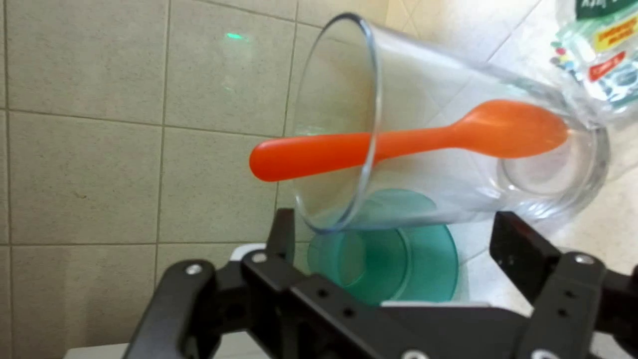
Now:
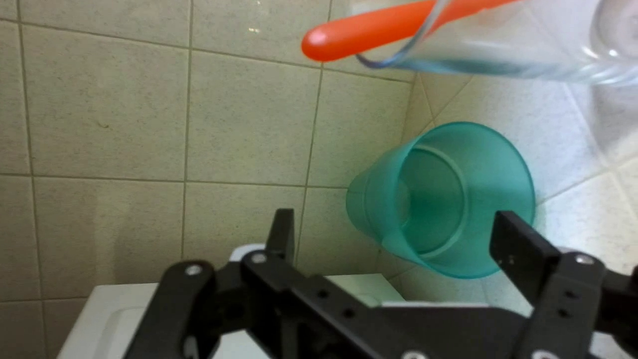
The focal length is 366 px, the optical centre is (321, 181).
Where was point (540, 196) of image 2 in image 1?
[462, 257]
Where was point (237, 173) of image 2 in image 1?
[206, 233]
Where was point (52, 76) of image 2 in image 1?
[34, 155]
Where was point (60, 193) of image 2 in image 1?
[36, 260]
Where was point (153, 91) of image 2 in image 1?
[129, 164]
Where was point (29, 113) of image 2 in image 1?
[11, 188]
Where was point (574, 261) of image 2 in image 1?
on the gripper
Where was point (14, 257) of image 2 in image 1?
out of view
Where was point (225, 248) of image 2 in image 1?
hidden
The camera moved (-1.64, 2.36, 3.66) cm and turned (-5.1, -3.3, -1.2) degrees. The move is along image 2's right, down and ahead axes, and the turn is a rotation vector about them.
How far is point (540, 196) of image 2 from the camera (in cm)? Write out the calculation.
Match in image 1: (462, 257)
Lens distortion: small
Corrected for the turn = (462, 257) rotated by (5.1, 3.3, 1.2) degrees = (483, 228)
Parallax in x = 483 − 540 = -57 px
Pixels from centre = 483 − 321 = 162 px
Depth = (focal length × move right − pixels from centre × move ahead) / parallax = (366 × (-1.64) − 162 × 3.66) / (-57) = (-600.24 − 592.92) / (-57) = -1193.16 / (-57) = 20.9 cm
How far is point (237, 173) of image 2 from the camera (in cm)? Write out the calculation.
Match in image 1: (206, 233)
Lens distortion: small
Corrected for the turn = (206, 233) rotated by (5.1, 3.3, 1.2) degrees = (229, 197)
Parallax in y = 197 − 173 = 24 px
Pixels from centre = 197 − 181 = 16 px
Depth = (focal length × move down − pixels from centre × move ahead) / parallax = (366 × 2.36 − 16 × 3.66) / 24 = (863.76 − 58.56) / 24 = 805.2 / 24 = 33.6 cm
